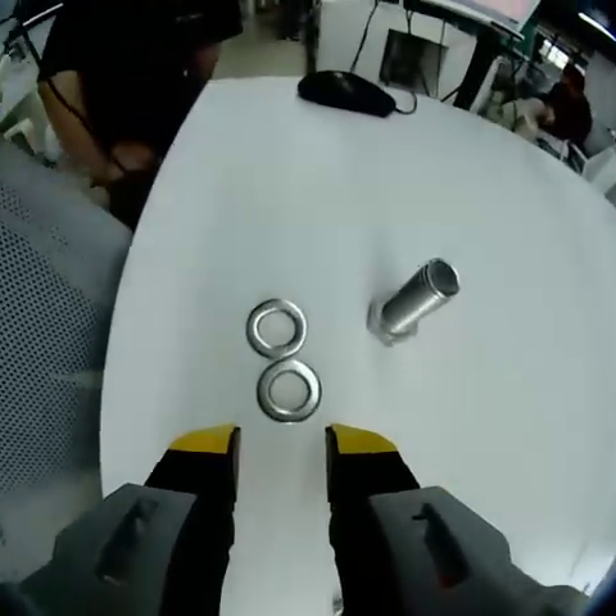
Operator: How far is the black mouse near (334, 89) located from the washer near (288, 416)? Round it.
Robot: 13 inches
